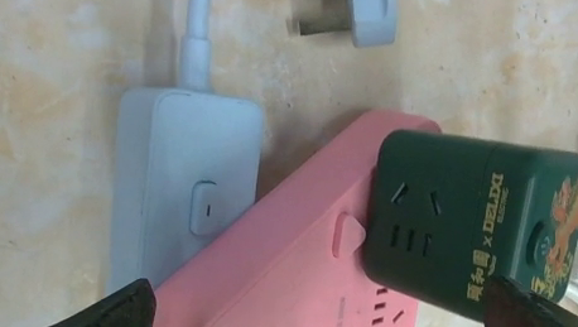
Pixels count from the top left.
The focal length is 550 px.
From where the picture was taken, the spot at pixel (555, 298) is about 18.3 cm away.
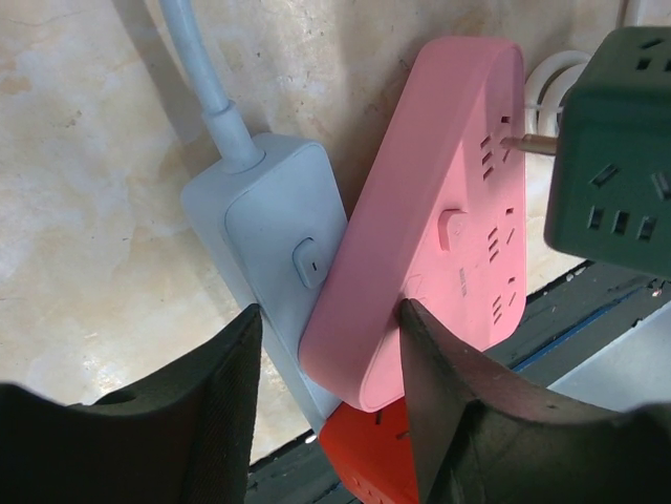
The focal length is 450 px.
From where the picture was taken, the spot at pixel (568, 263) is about 30.1 cm away.
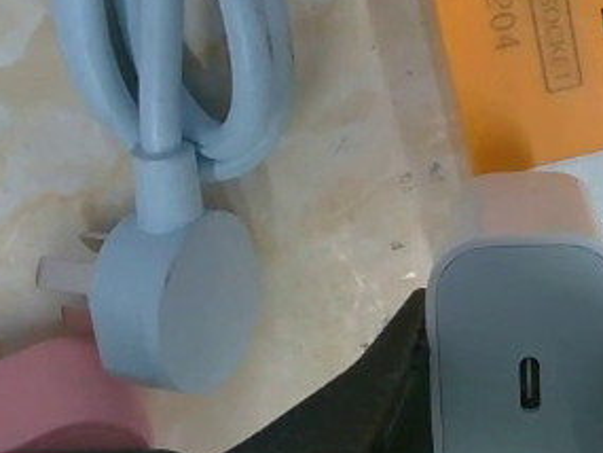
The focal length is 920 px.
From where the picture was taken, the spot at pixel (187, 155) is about 17.9 cm away.
